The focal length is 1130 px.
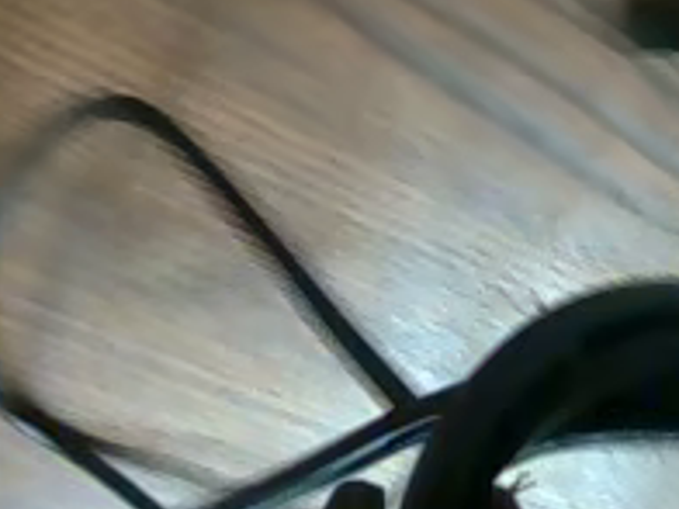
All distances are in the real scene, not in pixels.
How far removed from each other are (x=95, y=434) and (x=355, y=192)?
6.7 cm

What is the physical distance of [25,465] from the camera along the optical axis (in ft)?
0.709

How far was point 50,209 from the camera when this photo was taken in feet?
0.612

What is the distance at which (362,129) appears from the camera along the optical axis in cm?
18.6

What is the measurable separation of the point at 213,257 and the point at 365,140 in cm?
3.3

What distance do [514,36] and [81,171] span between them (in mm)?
73

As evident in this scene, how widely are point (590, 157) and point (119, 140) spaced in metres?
0.080

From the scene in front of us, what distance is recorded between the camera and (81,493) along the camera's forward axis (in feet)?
0.728

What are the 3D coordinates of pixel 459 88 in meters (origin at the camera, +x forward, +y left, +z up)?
(0.184, -0.020, 0.028)

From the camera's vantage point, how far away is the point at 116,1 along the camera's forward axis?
0.168 metres

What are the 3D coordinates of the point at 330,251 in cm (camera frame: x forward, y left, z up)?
(19.8, 0.1, 0.1)

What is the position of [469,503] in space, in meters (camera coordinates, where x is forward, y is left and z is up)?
(0.089, -0.010, -0.019)

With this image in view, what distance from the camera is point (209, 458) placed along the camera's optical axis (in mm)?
222

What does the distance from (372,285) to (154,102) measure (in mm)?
52

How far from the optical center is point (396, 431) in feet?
0.738

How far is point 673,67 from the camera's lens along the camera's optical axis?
187 mm

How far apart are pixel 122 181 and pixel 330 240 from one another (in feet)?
0.120

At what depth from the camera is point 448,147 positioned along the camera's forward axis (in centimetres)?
18.9
